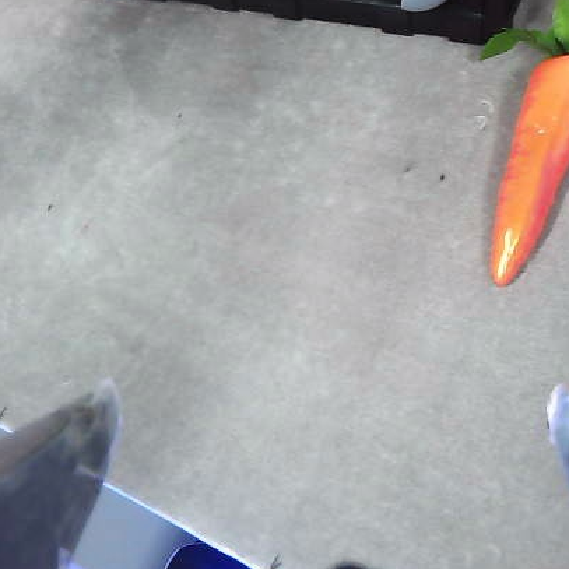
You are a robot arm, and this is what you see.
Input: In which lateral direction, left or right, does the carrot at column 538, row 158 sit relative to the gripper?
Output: Right
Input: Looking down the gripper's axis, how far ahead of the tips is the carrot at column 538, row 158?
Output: 24 cm
